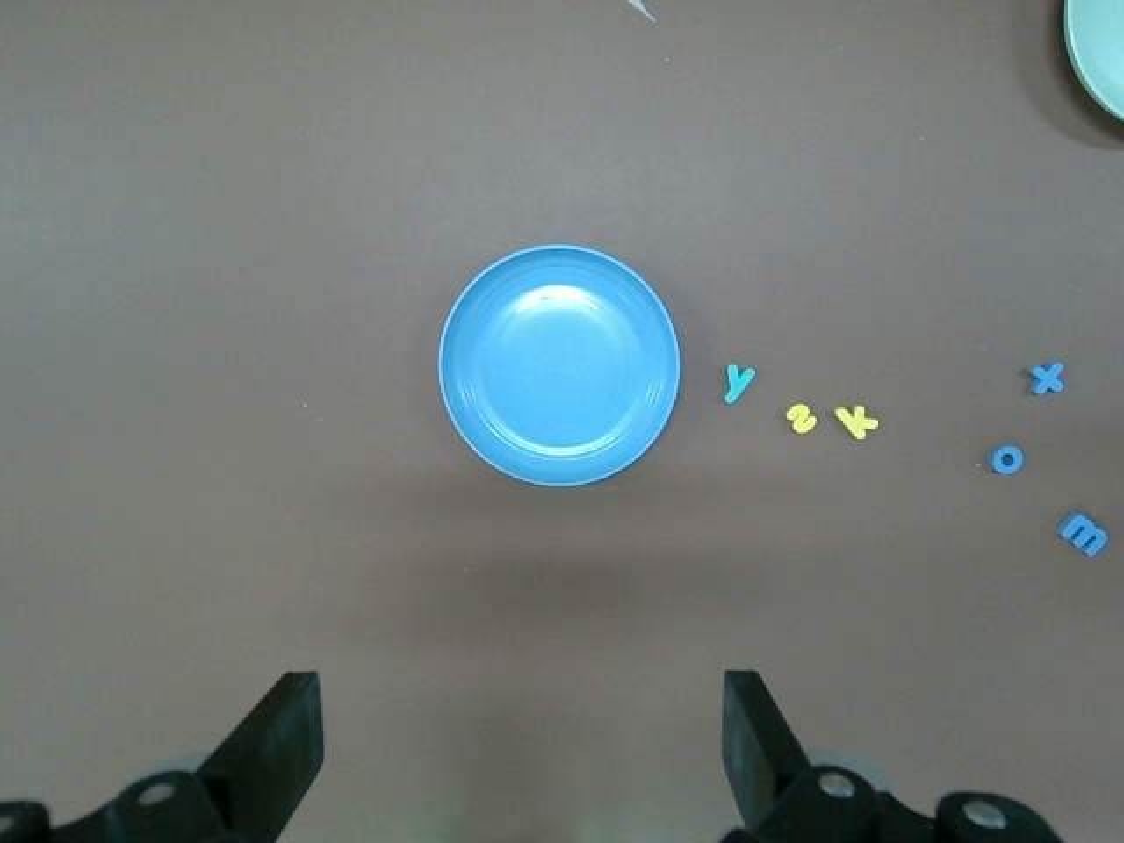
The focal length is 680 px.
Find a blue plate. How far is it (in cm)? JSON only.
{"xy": [559, 350], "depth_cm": 57.2}
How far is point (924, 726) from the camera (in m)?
0.620
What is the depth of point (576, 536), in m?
0.604
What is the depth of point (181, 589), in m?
0.626
